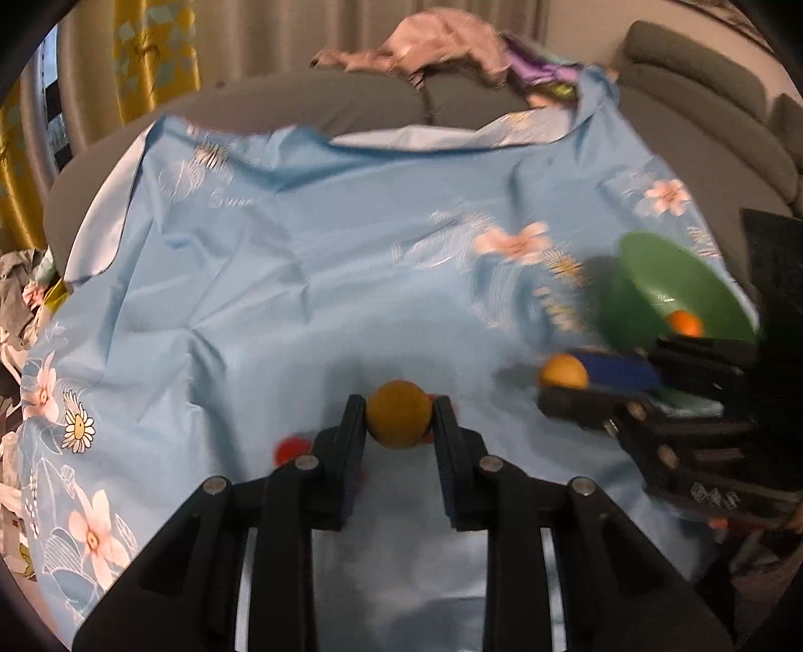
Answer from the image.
(1) Which one is closer up, the round tan fruit or the blue floral cloth?
Solution: Looks like the round tan fruit.
(2) Estimate depth: the grey sofa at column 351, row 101. Give it in centimetres. A rough figure will do.
Solution: 42 centimeters or so.
(3) With the gripper opened to 1.4 centimeters, will the round tan fruit fit between the fingers? (Y/N)
Solution: N
(4) In the actual world, the grey sofa is how far from the blue floral cloth at column 281, row 280 (centimetres)? A rough figure will do.
Solution: I get 39 centimeters.
